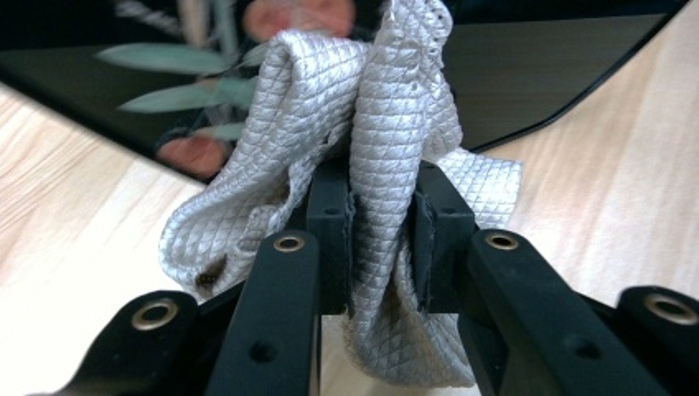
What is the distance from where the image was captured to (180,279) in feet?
0.330

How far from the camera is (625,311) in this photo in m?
0.059

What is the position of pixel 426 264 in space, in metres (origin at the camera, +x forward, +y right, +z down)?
(0.082, 0.018, 0.015)

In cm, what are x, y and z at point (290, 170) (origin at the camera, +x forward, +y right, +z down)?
(9.6, -1.6, -0.7)

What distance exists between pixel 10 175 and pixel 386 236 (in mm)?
148

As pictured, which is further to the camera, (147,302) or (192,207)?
(192,207)

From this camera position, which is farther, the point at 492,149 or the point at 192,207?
the point at 492,149

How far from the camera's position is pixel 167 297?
0.064 m

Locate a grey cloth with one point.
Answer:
[388, 165]

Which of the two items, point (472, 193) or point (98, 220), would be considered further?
point (98, 220)

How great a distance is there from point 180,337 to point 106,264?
3.43 inches

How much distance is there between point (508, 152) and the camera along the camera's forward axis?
0.138 meters

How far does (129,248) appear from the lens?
123 mm

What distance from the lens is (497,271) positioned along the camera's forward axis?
0.064 meters

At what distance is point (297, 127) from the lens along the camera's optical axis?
3.33 inches

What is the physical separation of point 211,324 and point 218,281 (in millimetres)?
40

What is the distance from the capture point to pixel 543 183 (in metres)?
0.132

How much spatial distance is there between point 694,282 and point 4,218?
0.785 ft
